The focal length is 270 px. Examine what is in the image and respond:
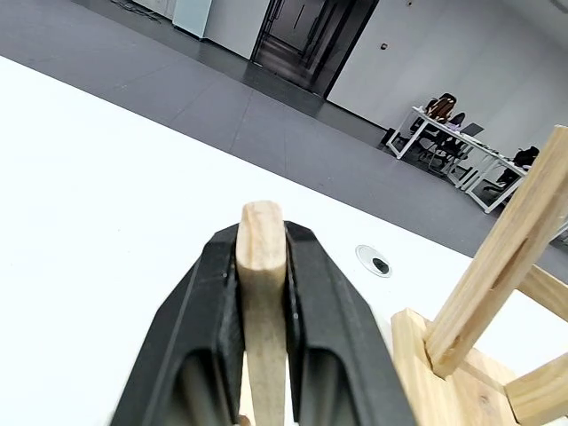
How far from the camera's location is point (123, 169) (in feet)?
1.051

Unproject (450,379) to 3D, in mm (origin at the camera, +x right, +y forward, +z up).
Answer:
(163, 256, -150)

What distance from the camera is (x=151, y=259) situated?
0.799 ft

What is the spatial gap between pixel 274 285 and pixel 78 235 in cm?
23.6

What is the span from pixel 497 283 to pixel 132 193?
1.164 ft

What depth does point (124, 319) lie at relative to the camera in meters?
0.195

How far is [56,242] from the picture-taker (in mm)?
218

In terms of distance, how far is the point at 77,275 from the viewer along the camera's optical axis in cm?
20.5

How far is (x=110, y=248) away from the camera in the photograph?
0.234 meters

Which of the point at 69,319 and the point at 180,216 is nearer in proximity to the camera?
the point at 69,319

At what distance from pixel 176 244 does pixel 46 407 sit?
0.493 feet

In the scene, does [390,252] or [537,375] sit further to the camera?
[390,252]

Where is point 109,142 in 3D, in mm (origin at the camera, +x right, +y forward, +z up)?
(-220, 349, 103)

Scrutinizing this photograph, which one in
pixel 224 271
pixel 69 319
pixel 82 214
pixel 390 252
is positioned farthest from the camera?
pixel 390 252

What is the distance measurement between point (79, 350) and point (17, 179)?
0.600ft

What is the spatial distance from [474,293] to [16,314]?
33.6cm

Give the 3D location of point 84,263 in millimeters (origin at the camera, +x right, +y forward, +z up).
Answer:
(-155, 214, -33)

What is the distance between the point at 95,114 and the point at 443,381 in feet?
1.734

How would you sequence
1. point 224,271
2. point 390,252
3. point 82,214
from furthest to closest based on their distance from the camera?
point 390,252
point 82,214
point 224,271

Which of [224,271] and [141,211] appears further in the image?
[141,211]

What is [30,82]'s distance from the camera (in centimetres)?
37.6

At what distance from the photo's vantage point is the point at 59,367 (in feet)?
0.519

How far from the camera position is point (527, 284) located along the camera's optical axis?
213 mm
